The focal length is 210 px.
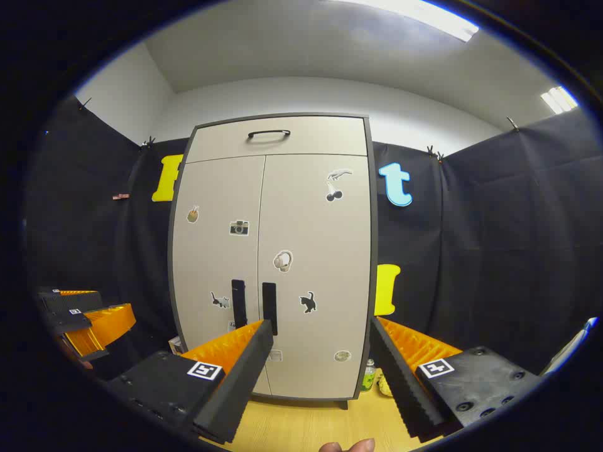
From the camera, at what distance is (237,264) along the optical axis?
46.3cm

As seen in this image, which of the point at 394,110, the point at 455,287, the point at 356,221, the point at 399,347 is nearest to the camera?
the point at 399,347

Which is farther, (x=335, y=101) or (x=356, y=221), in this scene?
(x=335, y=101)

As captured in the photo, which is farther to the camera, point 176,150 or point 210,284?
point 176,150

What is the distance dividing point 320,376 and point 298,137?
0.74m

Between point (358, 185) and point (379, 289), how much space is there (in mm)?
611

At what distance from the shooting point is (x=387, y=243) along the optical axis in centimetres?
88.8

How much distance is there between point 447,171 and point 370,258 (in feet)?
3.01

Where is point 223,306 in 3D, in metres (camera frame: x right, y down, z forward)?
(-0.207, 0.233, 0.458)

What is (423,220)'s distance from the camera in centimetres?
90.6

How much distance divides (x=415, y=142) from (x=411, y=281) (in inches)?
50.73

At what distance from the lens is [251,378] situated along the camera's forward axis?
8.3 cm

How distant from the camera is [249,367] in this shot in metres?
0.09

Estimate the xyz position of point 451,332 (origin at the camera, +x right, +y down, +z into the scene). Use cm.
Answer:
(66.7, 54.9, 60.2)

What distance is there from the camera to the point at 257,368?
0.10m

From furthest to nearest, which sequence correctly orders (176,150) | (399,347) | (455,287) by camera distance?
(176,150) > (455,287) > (399,347)

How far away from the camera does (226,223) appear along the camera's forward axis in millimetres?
485

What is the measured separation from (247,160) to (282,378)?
2.258ft

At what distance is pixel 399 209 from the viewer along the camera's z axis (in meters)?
0.93

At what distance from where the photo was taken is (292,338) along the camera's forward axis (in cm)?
42.0

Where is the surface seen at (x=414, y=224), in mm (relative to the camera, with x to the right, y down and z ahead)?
(566, -12, 906)

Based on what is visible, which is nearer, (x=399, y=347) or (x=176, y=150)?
(x=399, y=347)

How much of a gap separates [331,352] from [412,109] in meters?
2.21
